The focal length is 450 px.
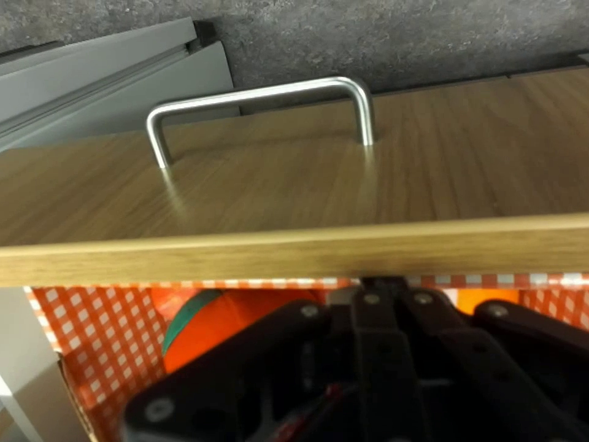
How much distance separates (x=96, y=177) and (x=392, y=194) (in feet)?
0.506

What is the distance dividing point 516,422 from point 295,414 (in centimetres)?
5.7

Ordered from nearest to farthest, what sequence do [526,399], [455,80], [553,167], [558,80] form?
[526,399]
[553,167]
[558,80]
[455,80]

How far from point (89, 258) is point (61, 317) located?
0.098m

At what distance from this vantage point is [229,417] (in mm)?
86

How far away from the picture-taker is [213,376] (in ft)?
0.312

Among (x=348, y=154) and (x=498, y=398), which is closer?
(x=498, y=398)

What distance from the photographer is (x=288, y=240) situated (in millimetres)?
139

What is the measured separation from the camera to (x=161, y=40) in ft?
2.361

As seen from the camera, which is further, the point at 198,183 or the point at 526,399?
the point at 198,183

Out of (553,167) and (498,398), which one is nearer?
(498,398)

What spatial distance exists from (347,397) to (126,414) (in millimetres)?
43

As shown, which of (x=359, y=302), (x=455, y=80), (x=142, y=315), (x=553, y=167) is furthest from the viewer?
(x=455, y=80)

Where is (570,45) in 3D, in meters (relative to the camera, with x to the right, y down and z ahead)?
(0.491, -0.313, 0.813)

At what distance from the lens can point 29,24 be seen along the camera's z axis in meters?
1.030

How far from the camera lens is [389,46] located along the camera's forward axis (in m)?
0.878

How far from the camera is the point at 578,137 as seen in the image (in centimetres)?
16.2

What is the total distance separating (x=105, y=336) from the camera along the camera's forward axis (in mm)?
257

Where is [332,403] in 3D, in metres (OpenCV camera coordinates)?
(0.008, 0.037, 0.092)

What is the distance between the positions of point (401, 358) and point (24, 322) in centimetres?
28.3

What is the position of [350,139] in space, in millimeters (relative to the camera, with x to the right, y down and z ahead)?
(25, -37, 204)

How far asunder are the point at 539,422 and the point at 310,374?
0.061 metres

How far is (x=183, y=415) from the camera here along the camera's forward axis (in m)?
0.085
